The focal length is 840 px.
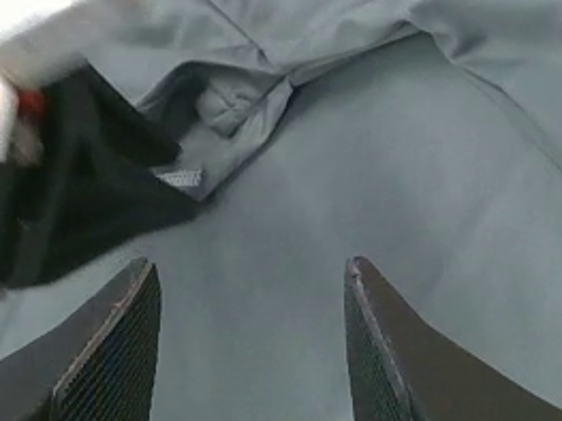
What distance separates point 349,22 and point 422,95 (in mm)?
50

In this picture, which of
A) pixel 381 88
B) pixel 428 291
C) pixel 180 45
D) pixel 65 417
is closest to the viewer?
pixel 65 417

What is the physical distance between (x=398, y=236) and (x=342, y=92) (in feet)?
0.227

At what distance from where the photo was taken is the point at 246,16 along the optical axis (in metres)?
0.388

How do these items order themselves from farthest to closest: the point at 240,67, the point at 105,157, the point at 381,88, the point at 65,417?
1. the point at 240,67
2. the point at 381,88
3. the point at 105,157
4. the point at 65,417

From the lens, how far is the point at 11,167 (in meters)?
0.249

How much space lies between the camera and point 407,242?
317mm

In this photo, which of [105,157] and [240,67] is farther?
[240,67]

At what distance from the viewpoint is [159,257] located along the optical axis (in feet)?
1.270

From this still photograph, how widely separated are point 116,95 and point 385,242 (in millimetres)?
118

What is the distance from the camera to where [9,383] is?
0.092 meters

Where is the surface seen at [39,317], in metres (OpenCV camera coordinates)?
(-0.120, 0.053, 0.422)

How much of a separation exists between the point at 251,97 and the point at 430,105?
9.0 cm

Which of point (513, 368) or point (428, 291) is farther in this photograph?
point (428, 291)

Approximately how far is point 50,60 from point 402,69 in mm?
164

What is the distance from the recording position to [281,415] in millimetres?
330

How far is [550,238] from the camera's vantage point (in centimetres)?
28.7

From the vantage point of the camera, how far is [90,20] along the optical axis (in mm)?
206

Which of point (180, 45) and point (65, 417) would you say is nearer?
point (65, 417)

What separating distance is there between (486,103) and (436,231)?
5.1 centimetres

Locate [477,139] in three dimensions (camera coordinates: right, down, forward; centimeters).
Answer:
(7.3, -2.6, 31.1)

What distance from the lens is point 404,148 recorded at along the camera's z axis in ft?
1.075

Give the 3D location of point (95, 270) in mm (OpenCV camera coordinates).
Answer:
(-90, 28, 407)
